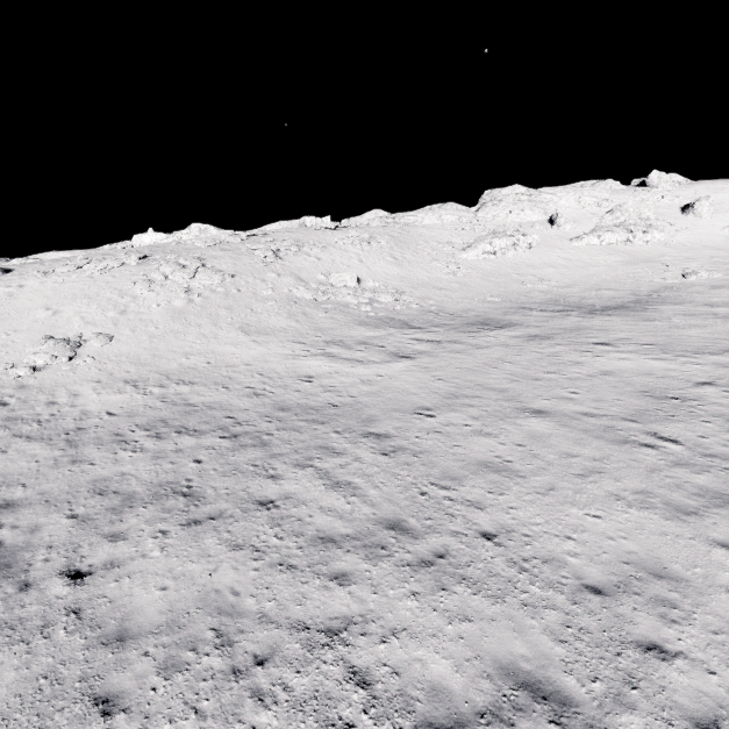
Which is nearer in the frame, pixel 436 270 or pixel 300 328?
pixel 300 328

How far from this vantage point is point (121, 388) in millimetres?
18533

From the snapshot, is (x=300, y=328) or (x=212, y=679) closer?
(x=212, y=679)

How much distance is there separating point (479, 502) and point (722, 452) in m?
8.72

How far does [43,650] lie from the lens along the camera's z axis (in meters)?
6.64

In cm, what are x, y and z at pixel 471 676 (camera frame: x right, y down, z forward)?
(178, 520, 625)

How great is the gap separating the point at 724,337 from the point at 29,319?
145 feet

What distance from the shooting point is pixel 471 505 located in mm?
9965

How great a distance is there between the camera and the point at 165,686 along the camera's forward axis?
19.9 feet

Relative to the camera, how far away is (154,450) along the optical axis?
42.7 ft

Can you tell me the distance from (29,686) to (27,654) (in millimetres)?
717

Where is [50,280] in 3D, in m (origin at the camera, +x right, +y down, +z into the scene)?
(-27.51, -7.35, 32.33)

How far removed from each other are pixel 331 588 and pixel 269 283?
28183mm

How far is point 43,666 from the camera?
6.38 meters

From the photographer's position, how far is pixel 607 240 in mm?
47452

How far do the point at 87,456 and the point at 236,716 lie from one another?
10.8 m

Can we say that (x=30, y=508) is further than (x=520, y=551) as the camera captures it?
Yes

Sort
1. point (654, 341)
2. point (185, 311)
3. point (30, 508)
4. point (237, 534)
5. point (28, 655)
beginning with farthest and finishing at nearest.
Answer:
1. point (185, 311)
2. point (654, 341)
3. point (30, 508)
4. point (237, 534)
5. point (28, 655)

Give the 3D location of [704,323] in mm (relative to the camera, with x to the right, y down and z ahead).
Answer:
(21821, -2628, 24086)

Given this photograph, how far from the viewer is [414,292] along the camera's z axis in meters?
34.6

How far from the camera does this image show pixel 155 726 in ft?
18.2

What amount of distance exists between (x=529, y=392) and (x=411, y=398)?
204 inches

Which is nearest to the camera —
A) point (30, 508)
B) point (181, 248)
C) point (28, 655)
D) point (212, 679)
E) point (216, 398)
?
point (212, 679)
